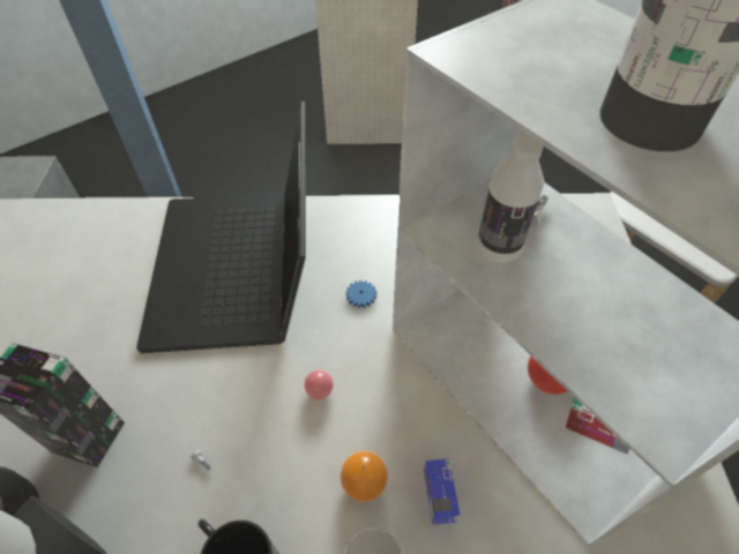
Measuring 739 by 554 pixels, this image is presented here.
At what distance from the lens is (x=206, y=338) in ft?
2.752

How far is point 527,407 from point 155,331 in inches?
22.81

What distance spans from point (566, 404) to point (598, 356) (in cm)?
24.6

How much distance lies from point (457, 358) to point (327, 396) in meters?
0.208

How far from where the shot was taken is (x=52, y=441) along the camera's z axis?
2.214 ft

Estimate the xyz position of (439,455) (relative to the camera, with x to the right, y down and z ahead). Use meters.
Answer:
(0.096, 0.245, 0.736)

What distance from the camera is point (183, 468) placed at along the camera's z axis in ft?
2.386

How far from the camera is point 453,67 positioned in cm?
46.5

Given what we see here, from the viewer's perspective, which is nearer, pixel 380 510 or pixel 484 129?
pixel 484 129

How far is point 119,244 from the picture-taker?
38.48 inches

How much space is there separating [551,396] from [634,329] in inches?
9.40

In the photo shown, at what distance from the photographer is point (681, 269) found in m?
2.140

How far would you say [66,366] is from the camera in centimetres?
62.3

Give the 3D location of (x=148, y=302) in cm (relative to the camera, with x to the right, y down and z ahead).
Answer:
(-36.3, 4.3, 88.2)

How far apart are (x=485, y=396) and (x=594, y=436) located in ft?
0.508

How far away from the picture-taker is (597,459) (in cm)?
72.6

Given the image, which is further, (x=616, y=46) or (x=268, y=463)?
(x=268, y=463)

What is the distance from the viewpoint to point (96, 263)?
0.949m

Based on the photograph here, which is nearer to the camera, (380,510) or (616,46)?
(616,46)

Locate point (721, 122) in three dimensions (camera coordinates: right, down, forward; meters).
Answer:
(0.272, -0.119, 0.416)

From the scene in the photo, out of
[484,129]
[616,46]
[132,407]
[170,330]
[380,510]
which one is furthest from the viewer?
[170,330]

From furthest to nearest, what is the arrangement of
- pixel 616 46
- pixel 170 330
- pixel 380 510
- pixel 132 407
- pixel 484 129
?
1. pixel 170 330
2. pixel 132 407
3. pixel 380 510
4. pixel 484 129
5. pixel 616 46

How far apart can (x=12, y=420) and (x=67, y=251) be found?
1.329 ft
